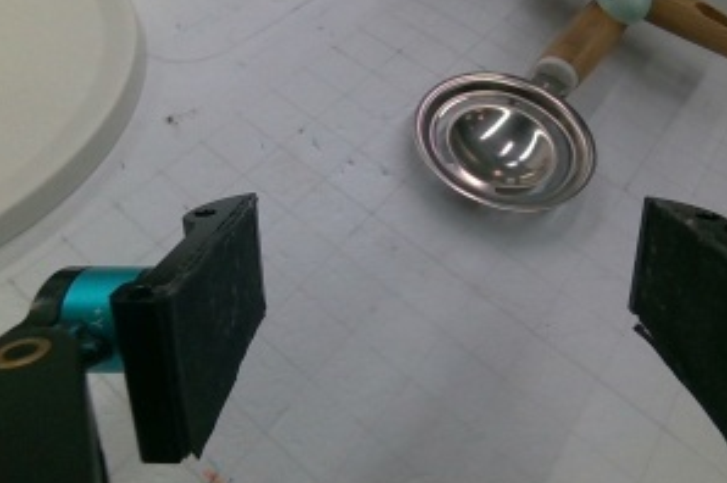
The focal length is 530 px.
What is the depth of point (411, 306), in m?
0.179
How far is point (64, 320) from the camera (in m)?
0.076
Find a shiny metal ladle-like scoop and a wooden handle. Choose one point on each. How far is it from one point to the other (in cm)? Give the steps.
Shiny metal ladle-like scoop: pixel (503, 137), depth ≈ 21.3 cm
Wooden handle: pixel (579, 47), depth ≈ 23.6 cm
Difference across the image ≈ 5.8 cm
Depth difference = 23.6 − 21.3 = 2.3 cm
Total distance = √(difference across the image² + depth difference²) = √(5.8² + 2.3²) = 6.2 cm
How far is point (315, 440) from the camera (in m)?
0.153
